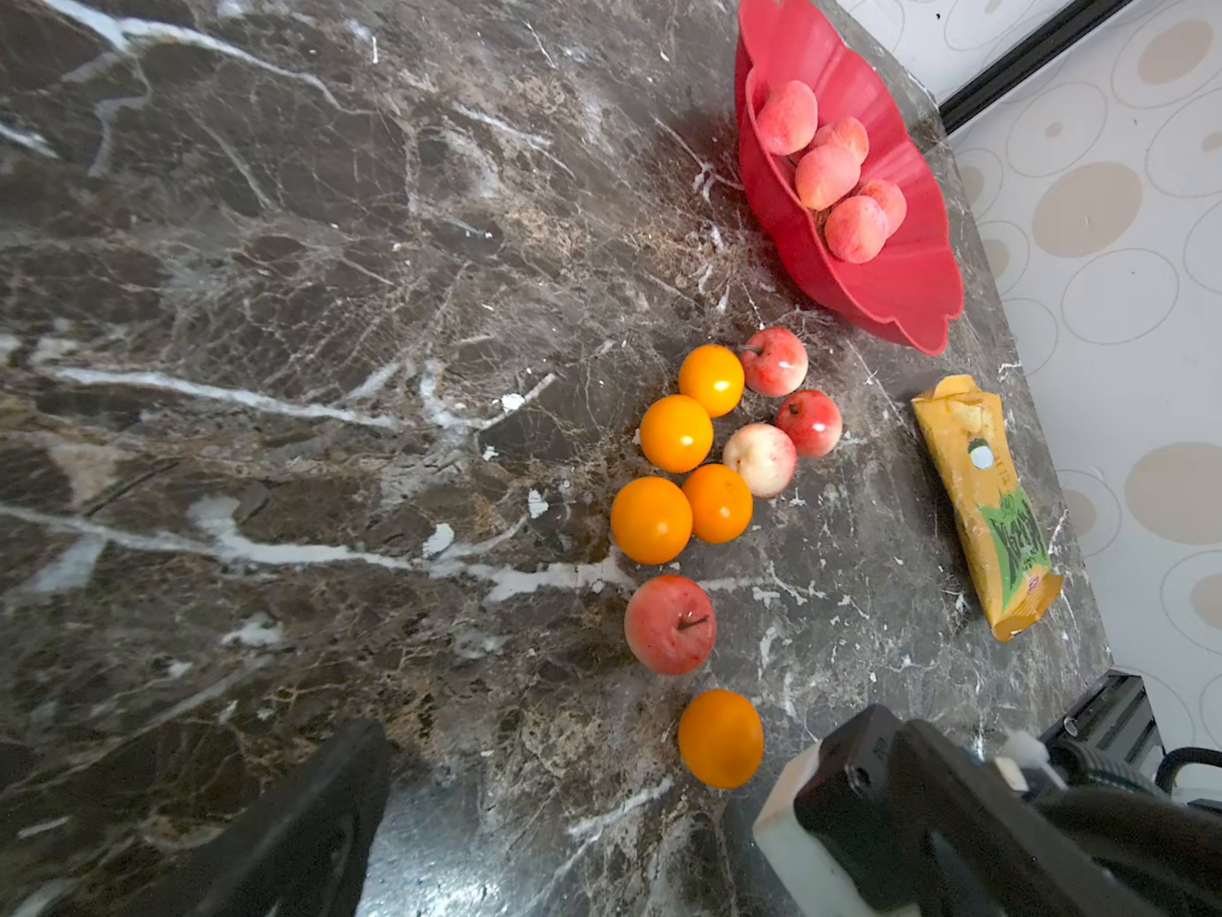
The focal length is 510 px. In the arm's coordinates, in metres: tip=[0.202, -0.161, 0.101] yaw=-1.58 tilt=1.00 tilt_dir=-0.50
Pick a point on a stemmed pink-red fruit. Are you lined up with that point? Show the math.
Stemmed pink-red fruit: pixel (670, 625)
Spot straight below the gripper: (465, 714)
Error right in the picture: about 0.062 m
Error up in the picture: about 0.027 m
Picture right, in the arm's axes = (cos(yaw), sin(yaw)) = (cos(-1.58), sin(-1.58)) = (-0.009, -1.000)
Picture up, in the arm's axes = (-sin(yaw), cos(yaw)) = (1.000, -0.009)
Move = error right * picture right + error up * picture up = 0.062 * (-0.009, -1.000) + 0.027 * (1.000, -0.009) = (0.026, -0.062) m
Goal = tip + move = (0.202, -0.161) + (0.026, -0.062) = (0.228, -0.223) m
Distance to move = sqrt(0.026^2 + (-0.062)^2) = 0.067 m
Lined up (within 0.02 m)? 0.067 >= 0.02, so no
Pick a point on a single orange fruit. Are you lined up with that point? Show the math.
Single orange fruit: pixel (720, 738)
Spot straight below the gripper: (465, 714)
Error right in the picture: about 0.088 m
Error up in the picture: about -0.010 m
Picture right, in the arm's axes = (cos(yaw), sin(yaw)) = (cos(-1.58), sin(-1.58)) = (-0.009, -1.000)
Picture up, in the arm's axes = (-sin(yaw), cos(yaw)) = (1.000, -0.009)
Move = error right * picture right + error up * picture up = 0.088 * (-0.009, -1.000) + (-0.010) * (1.000, -0.009) = (-0.011, -0.088) m
Goal = tip + move = (0.202, -0.161) + (-0.011, -0.088) = (0.191, -0.249) m
Distance to move = sqrt((-0.011)^2 + (-0.088)^2) = 0.089 m
Lined up (within 0.02 m)? 0.089 >= 0.02, so no
